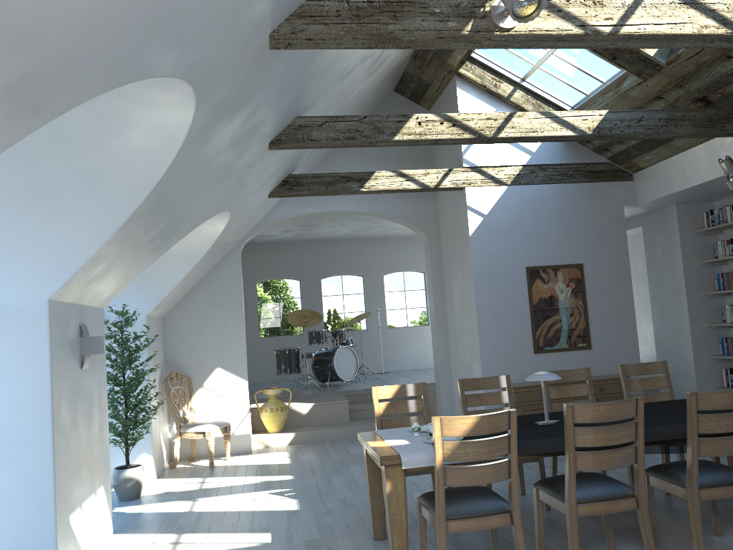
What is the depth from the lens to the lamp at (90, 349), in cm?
454.4
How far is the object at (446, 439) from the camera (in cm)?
405.7
